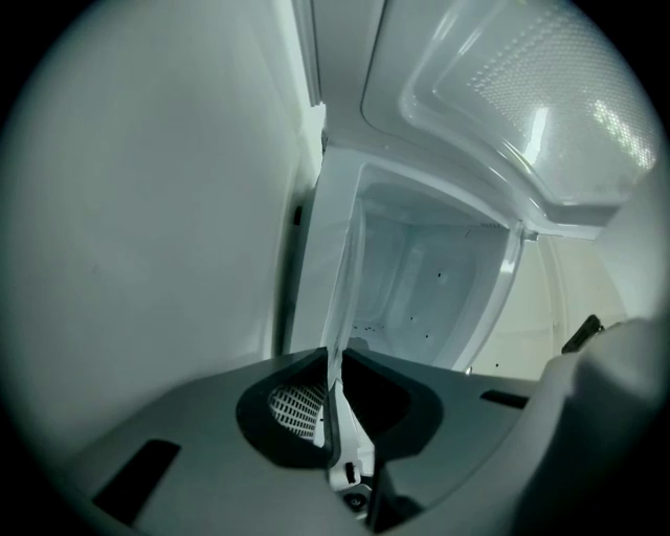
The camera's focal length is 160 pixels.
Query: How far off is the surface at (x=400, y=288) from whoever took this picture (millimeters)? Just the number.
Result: 369
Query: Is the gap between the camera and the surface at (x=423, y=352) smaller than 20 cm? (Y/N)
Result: N
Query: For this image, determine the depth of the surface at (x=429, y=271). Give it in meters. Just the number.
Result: 0.286
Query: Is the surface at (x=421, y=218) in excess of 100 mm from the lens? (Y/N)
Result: Y
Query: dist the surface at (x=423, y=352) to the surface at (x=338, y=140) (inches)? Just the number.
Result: 12.4
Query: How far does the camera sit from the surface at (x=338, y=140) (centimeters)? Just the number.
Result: 8.4
